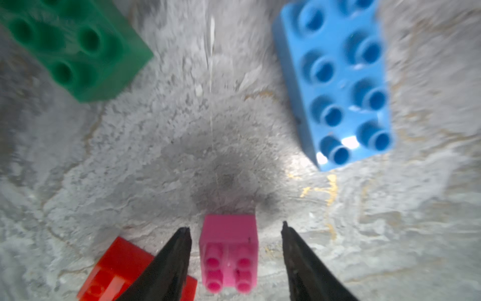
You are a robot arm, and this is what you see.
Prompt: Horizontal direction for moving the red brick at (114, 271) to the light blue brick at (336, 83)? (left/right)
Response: Right.

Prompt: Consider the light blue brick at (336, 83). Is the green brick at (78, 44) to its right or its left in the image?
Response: Left.

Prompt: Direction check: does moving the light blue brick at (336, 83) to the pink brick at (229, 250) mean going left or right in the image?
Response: Left.

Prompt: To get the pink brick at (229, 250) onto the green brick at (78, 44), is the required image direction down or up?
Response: Up.

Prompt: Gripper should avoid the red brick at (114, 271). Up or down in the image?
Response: Up.

